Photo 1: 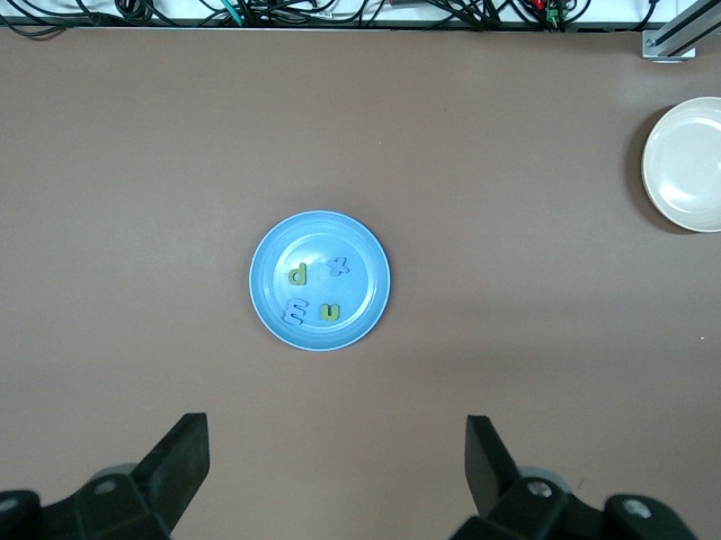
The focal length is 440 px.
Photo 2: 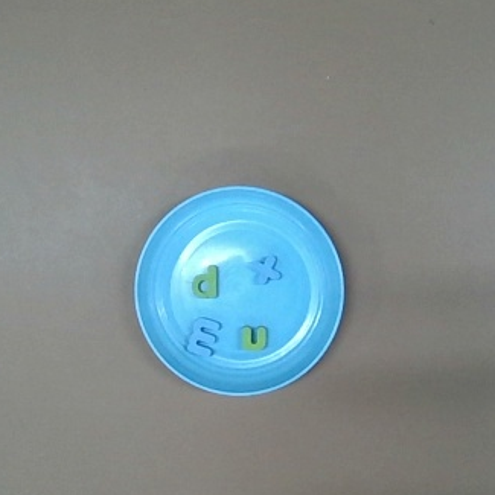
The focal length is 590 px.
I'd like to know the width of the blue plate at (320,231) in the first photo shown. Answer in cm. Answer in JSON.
{"value_cm": 20.1}
